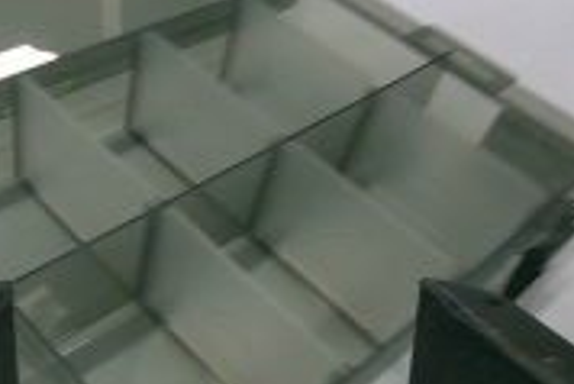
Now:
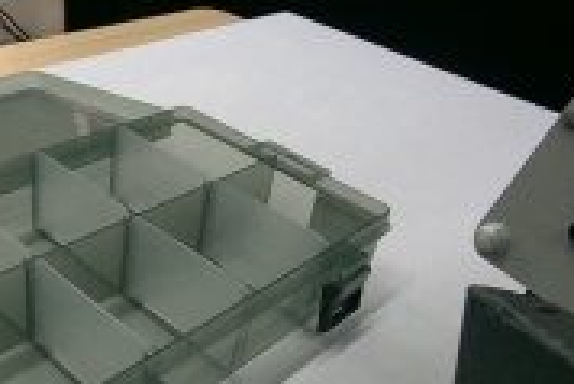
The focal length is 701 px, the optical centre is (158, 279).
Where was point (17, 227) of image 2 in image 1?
[104, 125]
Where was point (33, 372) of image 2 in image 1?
[146, 352]
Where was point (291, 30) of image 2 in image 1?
out of view
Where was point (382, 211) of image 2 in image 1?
out of view
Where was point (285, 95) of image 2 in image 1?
out of view
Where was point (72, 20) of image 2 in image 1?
out of view
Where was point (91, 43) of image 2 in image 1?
out of view
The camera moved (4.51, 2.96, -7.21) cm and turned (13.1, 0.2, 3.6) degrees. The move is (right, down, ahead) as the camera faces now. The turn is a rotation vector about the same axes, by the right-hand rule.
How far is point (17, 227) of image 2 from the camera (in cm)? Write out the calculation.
In image 1: (104, 125)
Lens distortion: small
Corrected for the turn = (104, 125) rotated by (-13.1, -0.2, -3.6) degrees = (98, 291)
Disparity in x = 98 - 17 = 81 px
Pixels from centre = 98 - 158 = -60 px
Depth = (focal length * move right - pixels from centre * move ahead) / disparity = (701 * 4.51 - (-60) * (-7.21)) / 81 = (3161.51 - 432.6) / 81 = 2728.91 / 81 = 33.7 cm
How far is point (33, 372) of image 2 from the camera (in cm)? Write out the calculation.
In image 1: (146, 352)
Lens distortion: small
Corrected for the turn = (146, 352) rotated by (-13.1, -0.2, -3.6) degrees = (153, 522)
Disparity in y = 522 - 372 = 150 px
Pixels from centre = 522 - 279 = 243 px
Depth = (focal length * move down - pixels from centre * move ahead) / disparity = (701 * 2.96 - 243 * (-7.21)) / 150 = (2074.96 - (-1752.03)) / 150 = 3826.99 / 150 = 25.5 cm
